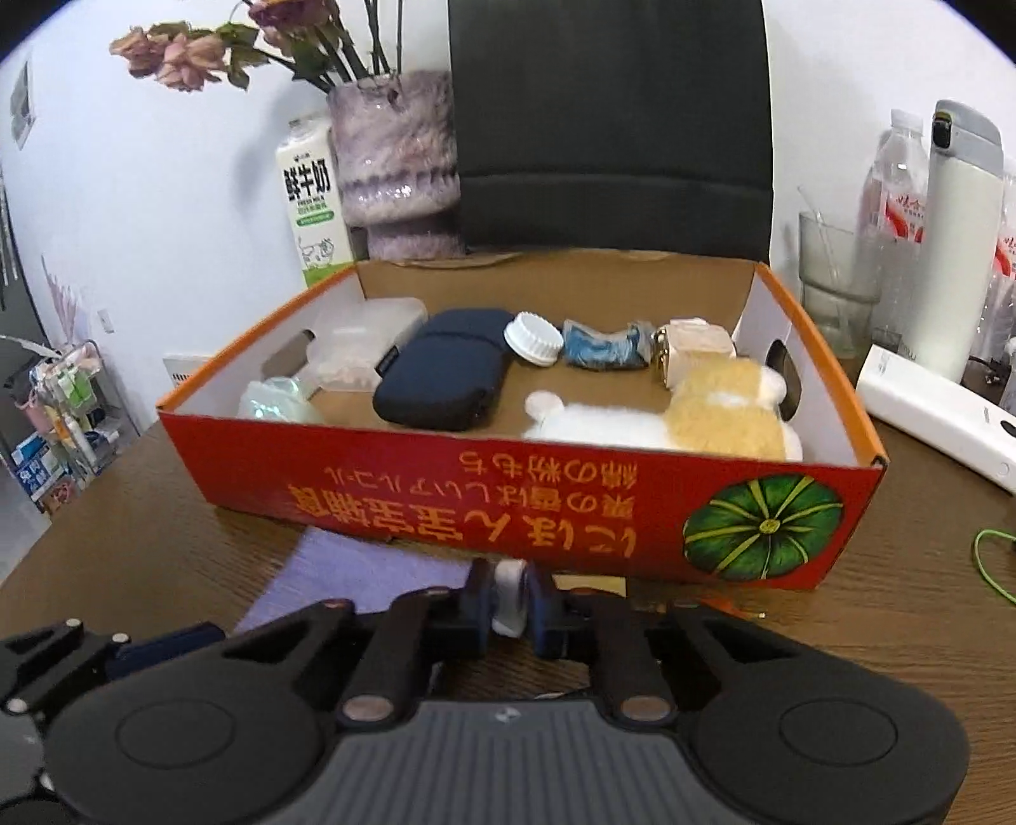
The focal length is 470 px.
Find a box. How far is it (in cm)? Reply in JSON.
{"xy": [445, 495], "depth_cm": 17.1}
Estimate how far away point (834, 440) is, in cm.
15.0
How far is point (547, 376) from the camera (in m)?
0.308
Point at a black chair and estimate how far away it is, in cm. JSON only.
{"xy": [610, 127], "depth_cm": 28.0}
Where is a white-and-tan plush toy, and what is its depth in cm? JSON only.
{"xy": [693, 413], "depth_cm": 17.7}
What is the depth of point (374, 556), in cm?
19.8
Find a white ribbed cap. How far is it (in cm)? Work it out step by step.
Position in the image: (534, 337)
Edges: (509, 321), (559, 357)
Size in pixels = √((559 - 509)² + (357 - 321)²) = 62 px
True size ≈ 4.1 cm
Depth = focal length × true size / size in pixels = 470 × 4.1 / 62 = 31.1 cm
